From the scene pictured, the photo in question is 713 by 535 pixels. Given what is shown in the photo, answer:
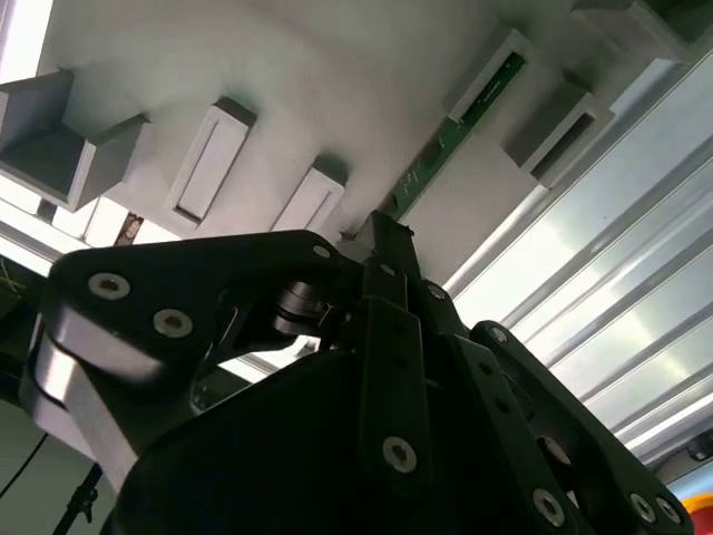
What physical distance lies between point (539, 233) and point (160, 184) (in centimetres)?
18.6

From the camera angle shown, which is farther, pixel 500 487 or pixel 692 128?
pixel 692 128

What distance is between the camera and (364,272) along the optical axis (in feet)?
0.41

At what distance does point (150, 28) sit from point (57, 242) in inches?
5.13

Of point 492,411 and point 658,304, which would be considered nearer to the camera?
point 492,411

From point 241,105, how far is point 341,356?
13.7 cm

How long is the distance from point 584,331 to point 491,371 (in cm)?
18.5

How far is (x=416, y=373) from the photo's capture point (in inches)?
3.34

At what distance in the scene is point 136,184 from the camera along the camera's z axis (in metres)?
0.21

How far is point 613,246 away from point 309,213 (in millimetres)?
153

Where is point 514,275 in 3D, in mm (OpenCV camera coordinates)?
(84, 6, 234)

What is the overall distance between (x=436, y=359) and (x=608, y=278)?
0.559ft

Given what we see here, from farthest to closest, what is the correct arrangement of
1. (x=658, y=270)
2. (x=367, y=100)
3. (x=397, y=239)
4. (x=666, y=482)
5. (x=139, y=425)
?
(x=666, y=482) > (x=658, y=270) > (x=367, y=100) > (x=397, y=239) > (x=139, y=425)

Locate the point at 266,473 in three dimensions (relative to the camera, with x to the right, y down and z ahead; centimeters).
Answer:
(-1.2, 2.9, 6.2)

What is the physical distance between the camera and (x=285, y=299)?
0.11 metres

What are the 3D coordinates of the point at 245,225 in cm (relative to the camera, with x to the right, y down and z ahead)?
(-5.3, -1.9, 21.6)

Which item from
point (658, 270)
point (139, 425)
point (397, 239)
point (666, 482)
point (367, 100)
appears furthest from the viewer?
point (666, 482)

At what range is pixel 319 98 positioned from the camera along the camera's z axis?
18.4 cm

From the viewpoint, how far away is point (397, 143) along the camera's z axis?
0.631ft

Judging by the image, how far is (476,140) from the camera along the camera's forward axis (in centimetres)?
19.0

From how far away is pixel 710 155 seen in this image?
0.644ft

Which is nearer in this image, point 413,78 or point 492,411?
point 492,411

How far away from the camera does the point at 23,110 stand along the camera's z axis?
0.546 ft
